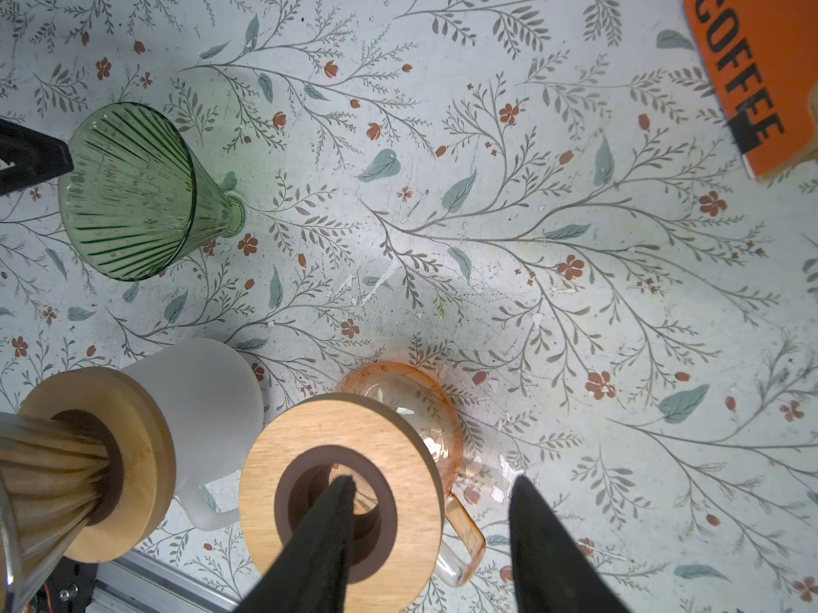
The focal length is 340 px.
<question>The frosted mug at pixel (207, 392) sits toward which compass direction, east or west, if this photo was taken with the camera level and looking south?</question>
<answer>east</answer>
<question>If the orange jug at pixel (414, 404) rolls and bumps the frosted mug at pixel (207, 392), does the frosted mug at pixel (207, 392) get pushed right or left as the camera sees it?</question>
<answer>left</answer>
